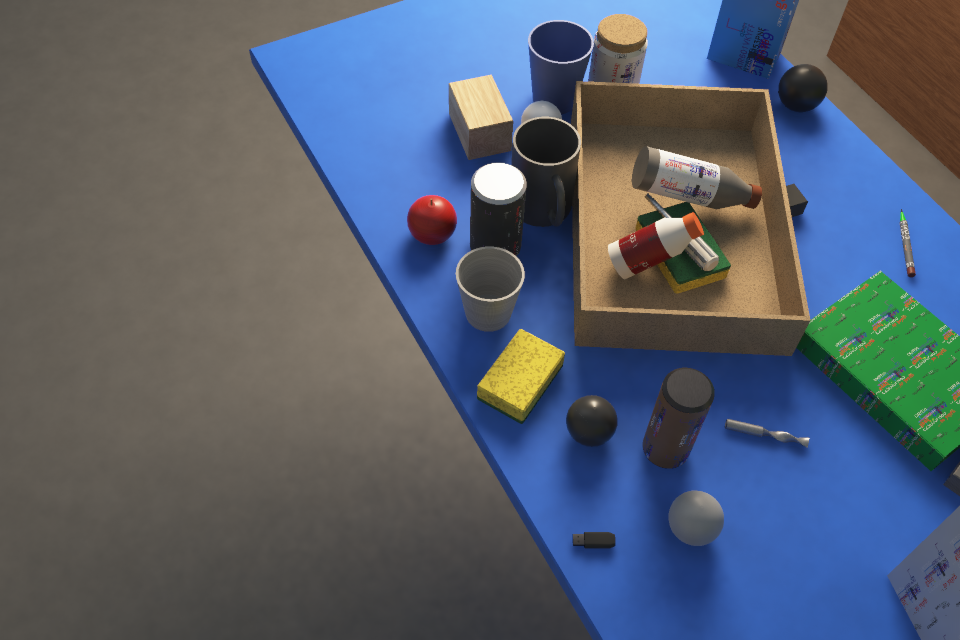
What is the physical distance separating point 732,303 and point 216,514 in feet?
3.871

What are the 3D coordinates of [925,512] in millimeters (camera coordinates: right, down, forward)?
(482, 208, 1055)

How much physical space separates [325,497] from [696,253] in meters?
1.055

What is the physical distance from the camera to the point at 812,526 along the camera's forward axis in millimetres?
1043

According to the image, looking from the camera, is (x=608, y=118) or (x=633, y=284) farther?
(x=608, y=118)

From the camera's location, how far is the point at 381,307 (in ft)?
7.299

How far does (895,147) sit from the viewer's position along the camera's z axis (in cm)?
254.8

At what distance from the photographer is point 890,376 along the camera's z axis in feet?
3.644

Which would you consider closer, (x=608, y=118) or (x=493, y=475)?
(x=608, y=118)

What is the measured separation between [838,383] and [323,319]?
1.316 metres

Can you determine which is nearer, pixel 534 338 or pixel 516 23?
pixel 534 338

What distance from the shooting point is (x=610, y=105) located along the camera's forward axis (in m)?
1.347

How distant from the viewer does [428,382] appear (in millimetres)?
2115

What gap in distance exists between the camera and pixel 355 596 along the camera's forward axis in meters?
1.845

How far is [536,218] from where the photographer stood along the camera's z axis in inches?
49.57

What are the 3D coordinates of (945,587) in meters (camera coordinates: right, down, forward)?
(0.437, 0.251, 0.915)

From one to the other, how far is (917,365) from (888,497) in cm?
16.2
